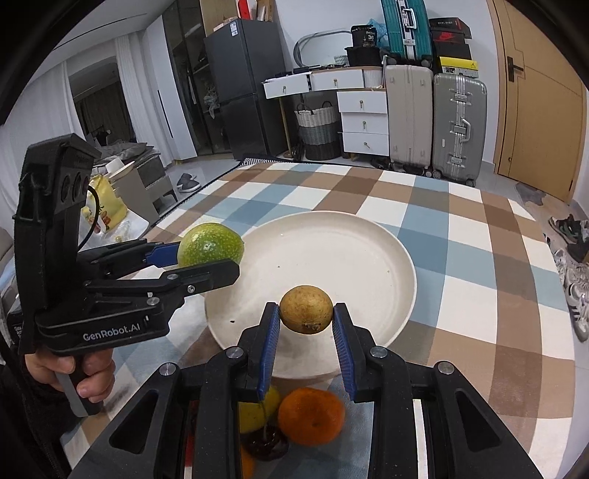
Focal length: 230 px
What is the depth value of pixel [377, 249]? A rough figure will do.
9 inches
How much more distant from the viewpoint is pixel [182, 167] than pixel [115, 220]? A rough figure will do.
76 inches
Tell me how far into the scene pixel [232, 81] sits, measured from the camera. A rough figure will do.
58 inches
